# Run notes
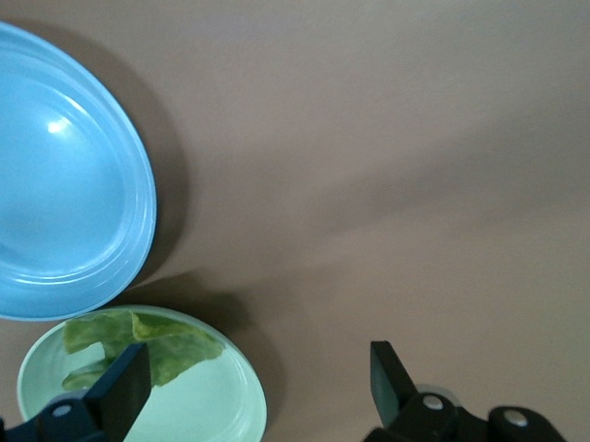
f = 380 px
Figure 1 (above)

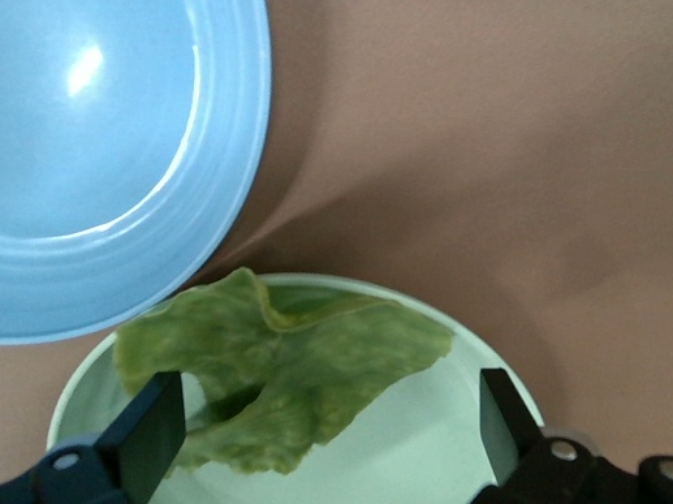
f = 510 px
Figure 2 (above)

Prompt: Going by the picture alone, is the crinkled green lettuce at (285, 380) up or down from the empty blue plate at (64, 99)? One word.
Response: down

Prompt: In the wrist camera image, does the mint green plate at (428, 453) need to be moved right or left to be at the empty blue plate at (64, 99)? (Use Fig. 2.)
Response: left

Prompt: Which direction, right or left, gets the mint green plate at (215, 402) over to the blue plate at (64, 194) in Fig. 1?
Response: left

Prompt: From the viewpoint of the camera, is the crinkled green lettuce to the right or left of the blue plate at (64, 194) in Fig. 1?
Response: right

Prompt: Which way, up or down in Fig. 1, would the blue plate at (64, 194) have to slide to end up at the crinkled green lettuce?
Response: down

